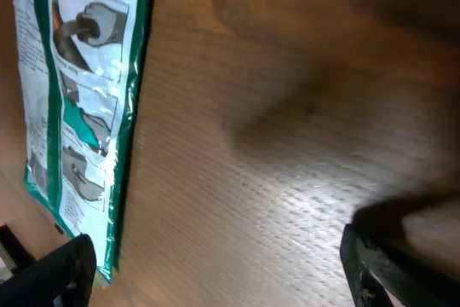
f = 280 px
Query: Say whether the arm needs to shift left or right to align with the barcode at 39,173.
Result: Left
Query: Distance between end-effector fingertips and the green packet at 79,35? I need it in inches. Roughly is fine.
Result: Approximately 5 in
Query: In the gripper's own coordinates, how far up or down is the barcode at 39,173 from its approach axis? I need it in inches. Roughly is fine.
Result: 2 in down
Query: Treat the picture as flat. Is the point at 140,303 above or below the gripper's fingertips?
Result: Below
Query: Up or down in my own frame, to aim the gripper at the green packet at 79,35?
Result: Up
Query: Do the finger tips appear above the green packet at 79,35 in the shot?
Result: No
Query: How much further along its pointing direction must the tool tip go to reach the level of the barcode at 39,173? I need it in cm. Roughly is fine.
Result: Approximately 14 cm
